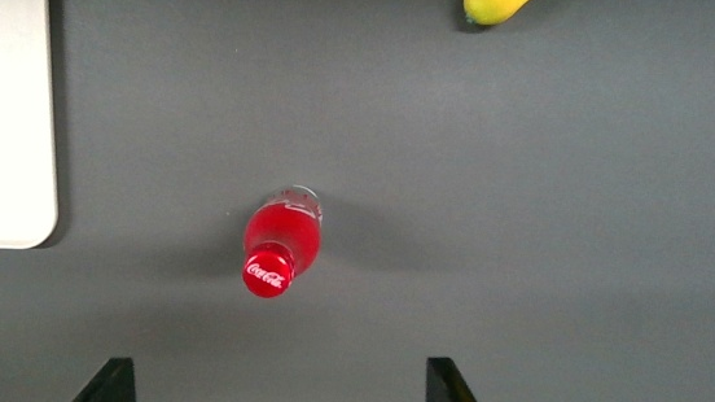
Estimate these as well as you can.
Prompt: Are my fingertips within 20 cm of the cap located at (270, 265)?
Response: Yep

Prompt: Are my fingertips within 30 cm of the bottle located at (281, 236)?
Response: Yep

